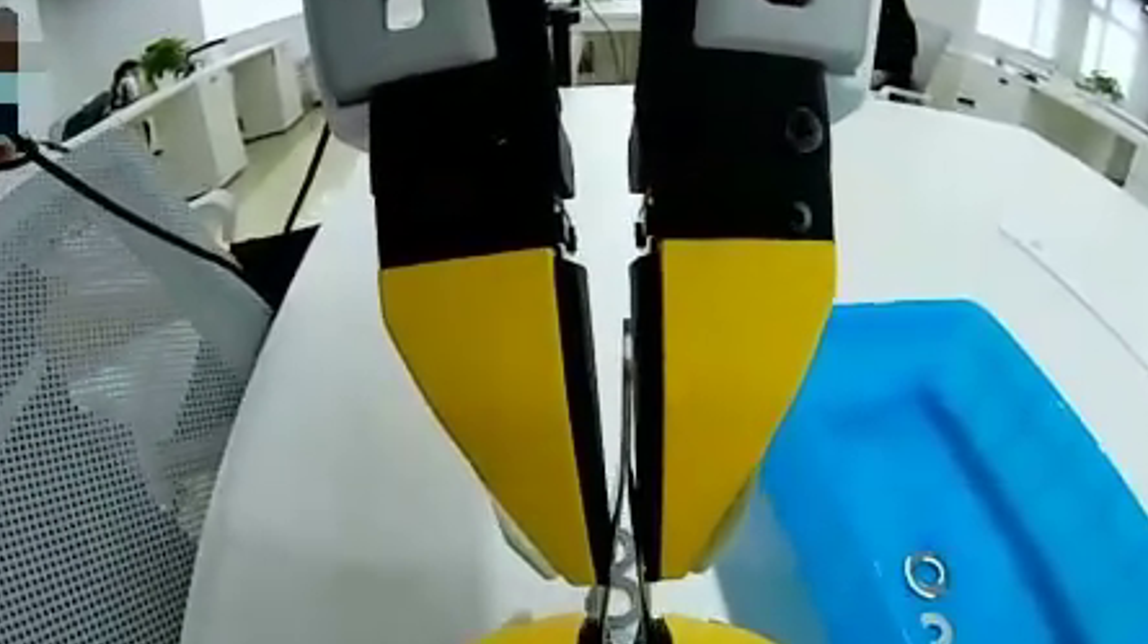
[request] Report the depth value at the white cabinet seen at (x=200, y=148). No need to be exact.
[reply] 228 centimeters
